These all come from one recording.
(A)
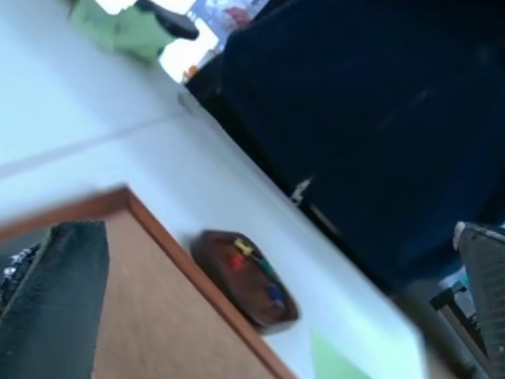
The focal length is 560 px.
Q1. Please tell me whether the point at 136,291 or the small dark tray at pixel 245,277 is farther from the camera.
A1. The small dark tray at pixel 245,277.

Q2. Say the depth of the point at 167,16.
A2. About 80.7 cm.

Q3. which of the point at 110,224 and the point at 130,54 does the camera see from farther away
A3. The point at 130,54.

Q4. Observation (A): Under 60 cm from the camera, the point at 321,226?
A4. No.

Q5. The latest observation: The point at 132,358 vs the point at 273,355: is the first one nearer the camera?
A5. Yes.

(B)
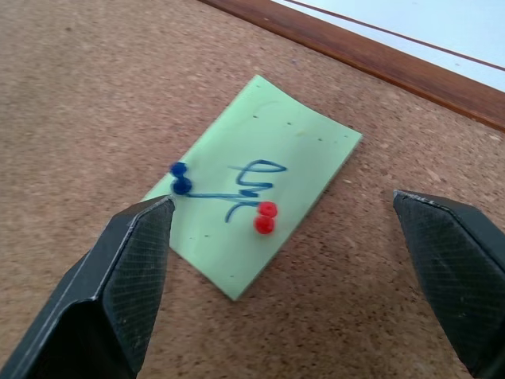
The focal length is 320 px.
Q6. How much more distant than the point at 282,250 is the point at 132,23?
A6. About 6.3 cm.

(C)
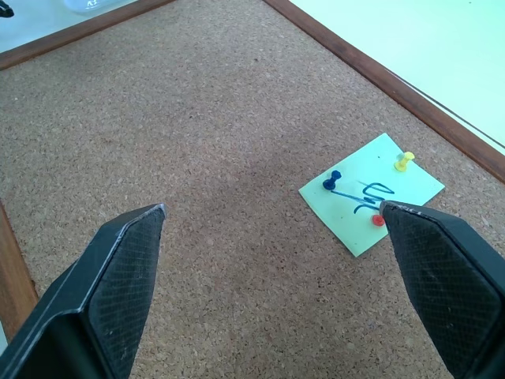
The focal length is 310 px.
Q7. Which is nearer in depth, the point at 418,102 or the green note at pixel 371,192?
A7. The green note at pixel 371,192.

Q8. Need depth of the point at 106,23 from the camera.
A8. About 27.5 cm.

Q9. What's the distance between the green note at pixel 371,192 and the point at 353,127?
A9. About 5.2 cm.

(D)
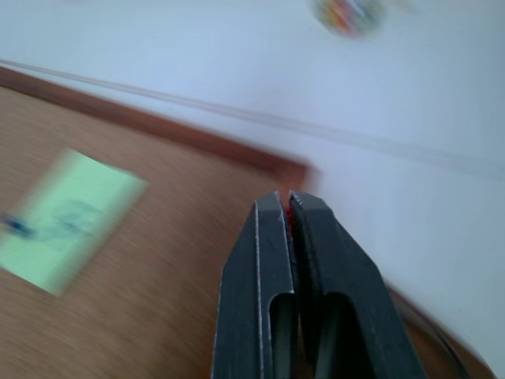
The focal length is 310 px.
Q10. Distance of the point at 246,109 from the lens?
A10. About 24.3 cm.

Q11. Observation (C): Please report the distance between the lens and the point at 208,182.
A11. About 19.9 cm.

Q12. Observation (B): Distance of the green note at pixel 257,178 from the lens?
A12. About 11.9 cm.

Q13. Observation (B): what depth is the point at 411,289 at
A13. About 9.8 cm.

